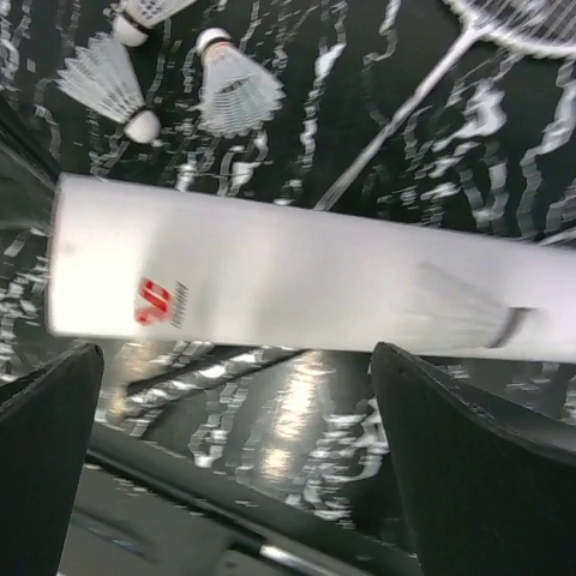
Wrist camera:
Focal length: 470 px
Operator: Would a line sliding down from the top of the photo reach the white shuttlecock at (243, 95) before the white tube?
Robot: Yes
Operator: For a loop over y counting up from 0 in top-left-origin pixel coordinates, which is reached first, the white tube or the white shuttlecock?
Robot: The white shuttlecock
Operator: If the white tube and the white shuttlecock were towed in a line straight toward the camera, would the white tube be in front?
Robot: Yes
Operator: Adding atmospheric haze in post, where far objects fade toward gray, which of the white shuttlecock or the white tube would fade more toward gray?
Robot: The white shuttlecock
